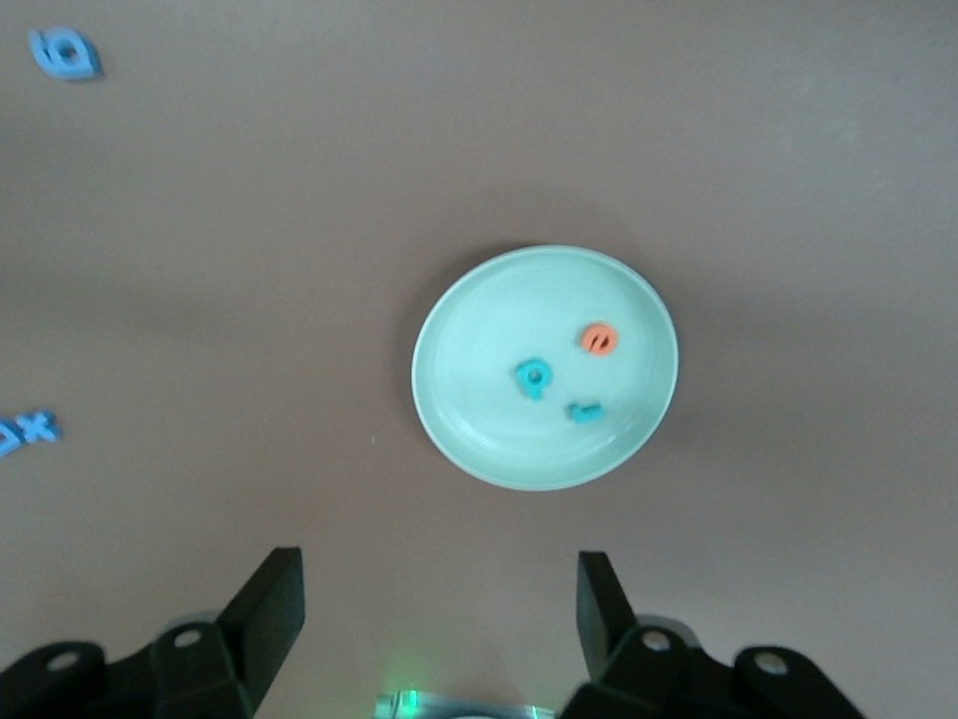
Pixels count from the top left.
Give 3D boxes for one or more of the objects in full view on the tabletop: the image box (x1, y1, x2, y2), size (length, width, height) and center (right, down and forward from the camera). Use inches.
light turquoise plate: [412, 246, 678, 490]; [7.6, 7.5, 0.8]; [2.0, 0.4, 17.5] in

